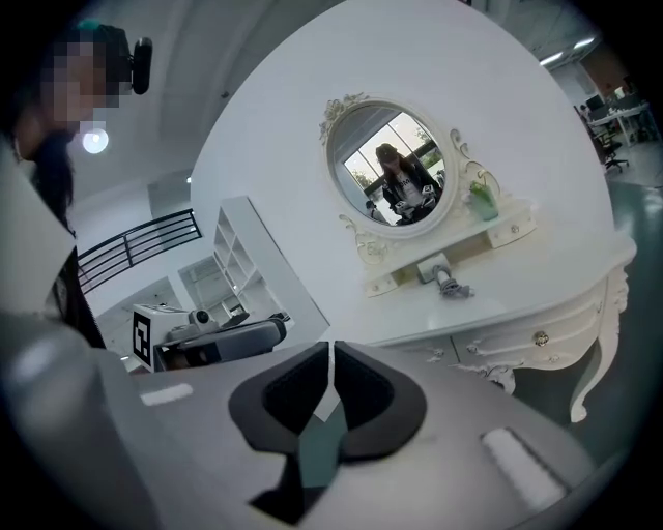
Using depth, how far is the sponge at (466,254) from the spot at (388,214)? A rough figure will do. can't see any sponge
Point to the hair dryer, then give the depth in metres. (437,273), 0.42 meters
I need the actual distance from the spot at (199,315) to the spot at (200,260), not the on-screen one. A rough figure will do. 3.30 meters
